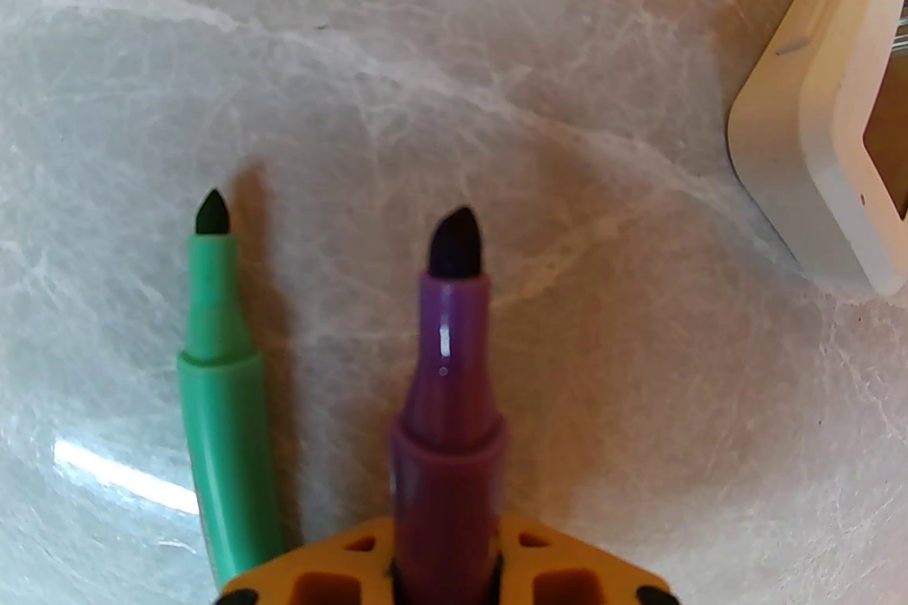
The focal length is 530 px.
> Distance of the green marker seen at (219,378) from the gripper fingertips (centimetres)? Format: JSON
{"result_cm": 4.9}
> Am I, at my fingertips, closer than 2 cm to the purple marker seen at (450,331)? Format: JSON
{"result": false}
